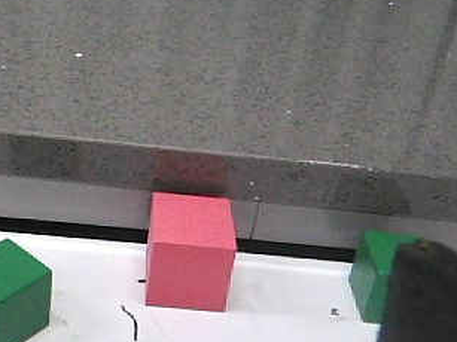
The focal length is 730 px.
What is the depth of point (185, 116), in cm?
59.4
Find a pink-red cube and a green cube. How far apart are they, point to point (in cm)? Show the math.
Pink-red cube: at (192, 247), depth: about 50.5 cm
Green cube: at (0, 284), depth: about 46.9 cm
Gap across the image: about 12.7 cm
Depth gap = 50.5 - 46.9 = 3.6 cm
Distance = sqrt(gap across the image^2 + depth gap^2) = sqrt(12.7^2 + 3.6^2) = 13.2 cm
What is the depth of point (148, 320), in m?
0.52
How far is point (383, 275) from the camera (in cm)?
51.9
